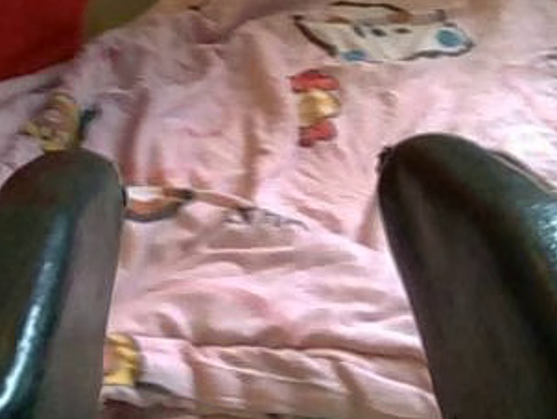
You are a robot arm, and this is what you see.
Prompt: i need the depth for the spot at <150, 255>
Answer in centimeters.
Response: Its depth is about 54.5 cm.

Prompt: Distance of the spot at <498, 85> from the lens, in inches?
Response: The depth is 33.2 in.

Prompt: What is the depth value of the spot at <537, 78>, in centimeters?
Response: About 86.2 cm from the camera.

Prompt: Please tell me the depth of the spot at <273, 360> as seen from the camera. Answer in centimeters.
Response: Roughly 48.1 cm from the viewpoint.

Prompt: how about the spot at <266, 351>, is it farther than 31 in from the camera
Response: no

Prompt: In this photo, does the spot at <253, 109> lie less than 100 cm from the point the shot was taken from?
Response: yes

